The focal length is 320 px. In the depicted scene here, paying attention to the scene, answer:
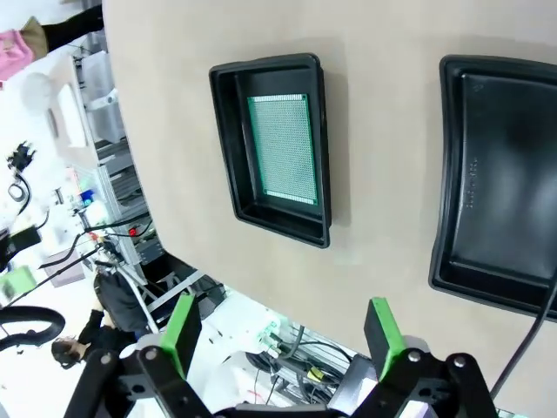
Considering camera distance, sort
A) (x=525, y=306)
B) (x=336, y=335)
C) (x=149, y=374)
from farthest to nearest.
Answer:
1. (x=336, y=335)
2. (x=525, y=306)
3. (x=149, y=374)

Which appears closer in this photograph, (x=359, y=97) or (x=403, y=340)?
(x=403, y=340)

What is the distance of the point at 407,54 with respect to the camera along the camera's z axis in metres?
0.20

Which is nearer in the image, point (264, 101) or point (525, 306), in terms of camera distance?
point (525, 306)

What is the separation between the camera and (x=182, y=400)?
7.6 cm

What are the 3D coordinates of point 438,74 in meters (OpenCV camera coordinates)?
(0.121, -0.108, 0.197)

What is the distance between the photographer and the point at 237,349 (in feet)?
2.36

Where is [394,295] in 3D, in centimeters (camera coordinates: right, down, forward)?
(12.9, 8.7, 32.2)

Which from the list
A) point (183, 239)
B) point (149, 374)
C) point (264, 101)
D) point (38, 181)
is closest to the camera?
point (149, 374)

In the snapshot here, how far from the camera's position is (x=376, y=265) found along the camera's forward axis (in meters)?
0.32

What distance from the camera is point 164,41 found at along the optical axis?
0.38m

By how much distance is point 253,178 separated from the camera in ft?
1.25

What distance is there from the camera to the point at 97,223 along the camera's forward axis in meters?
1.49

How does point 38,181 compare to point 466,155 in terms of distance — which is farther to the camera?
point 38,181

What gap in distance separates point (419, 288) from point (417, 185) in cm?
11.4

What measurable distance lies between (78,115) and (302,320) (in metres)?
1.38

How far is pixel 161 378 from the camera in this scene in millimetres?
84

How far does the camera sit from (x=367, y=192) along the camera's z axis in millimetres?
289

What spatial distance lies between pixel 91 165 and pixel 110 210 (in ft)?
0.85

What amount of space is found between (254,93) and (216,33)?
9.2cm

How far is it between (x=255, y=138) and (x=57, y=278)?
284.6cm

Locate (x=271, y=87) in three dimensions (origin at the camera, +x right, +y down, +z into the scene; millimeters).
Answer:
(-8, -135, 304)

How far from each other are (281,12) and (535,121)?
24.0 centimetres
